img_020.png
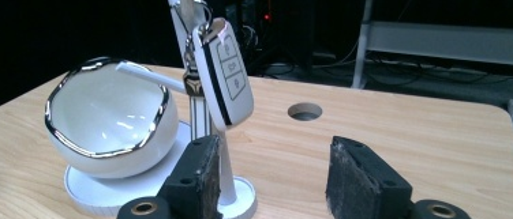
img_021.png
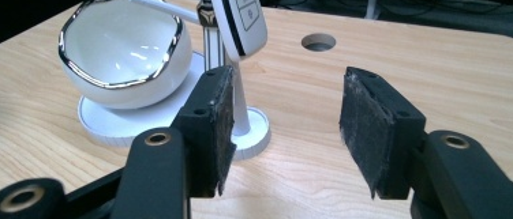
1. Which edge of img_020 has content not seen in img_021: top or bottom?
Top
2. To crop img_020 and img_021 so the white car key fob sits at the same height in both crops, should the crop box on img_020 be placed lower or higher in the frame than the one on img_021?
Lower
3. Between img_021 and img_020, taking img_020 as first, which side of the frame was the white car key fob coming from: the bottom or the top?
The bottom
